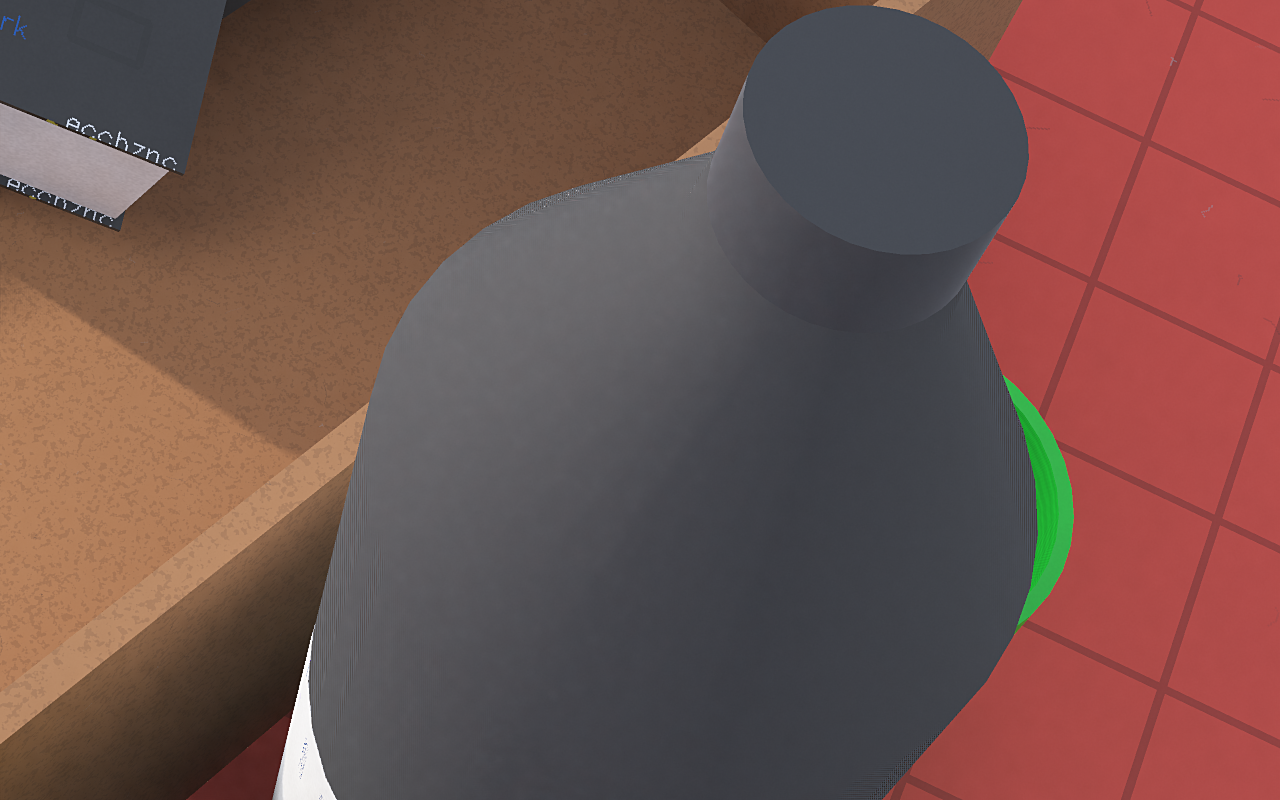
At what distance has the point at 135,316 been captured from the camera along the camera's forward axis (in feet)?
1.88

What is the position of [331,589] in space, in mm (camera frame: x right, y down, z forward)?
(-43, 26, 350)

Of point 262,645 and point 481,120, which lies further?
point 481,120

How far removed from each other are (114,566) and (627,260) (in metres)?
0.29

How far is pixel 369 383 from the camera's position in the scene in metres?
0.58

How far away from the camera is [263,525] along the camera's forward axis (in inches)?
16.88

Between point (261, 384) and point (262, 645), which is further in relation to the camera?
point (261, 384)

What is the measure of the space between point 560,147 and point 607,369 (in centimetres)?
34.5

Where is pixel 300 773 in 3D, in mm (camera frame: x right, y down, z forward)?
(-53, 58, 393)

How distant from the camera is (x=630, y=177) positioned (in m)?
0.30

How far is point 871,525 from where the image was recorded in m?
0.28

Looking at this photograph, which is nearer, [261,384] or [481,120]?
[261,384]

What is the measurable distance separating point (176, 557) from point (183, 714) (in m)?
0.06

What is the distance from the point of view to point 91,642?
0.41 metres

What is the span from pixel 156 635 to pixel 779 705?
0.16 metres

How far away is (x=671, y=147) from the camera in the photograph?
62.6cm

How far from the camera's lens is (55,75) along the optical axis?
0.46 m
